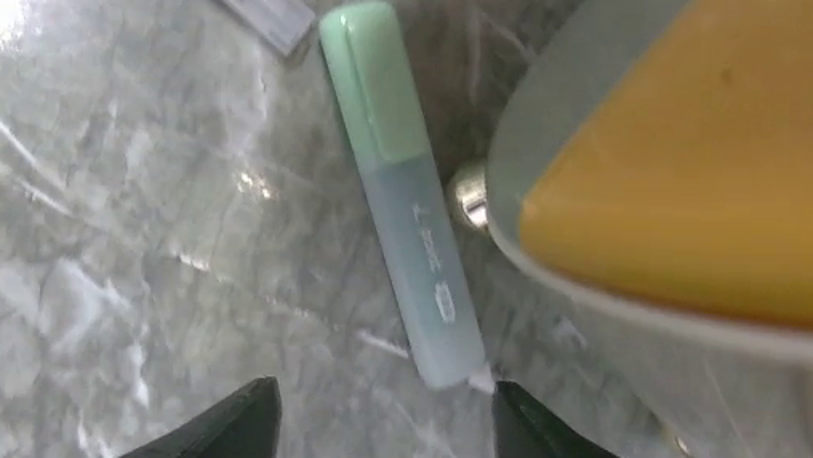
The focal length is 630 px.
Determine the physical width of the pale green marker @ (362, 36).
2.3 centimetres.

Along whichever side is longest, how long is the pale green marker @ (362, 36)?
11.7 centimetres.

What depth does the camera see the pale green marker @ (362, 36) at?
18.1 centimetres.

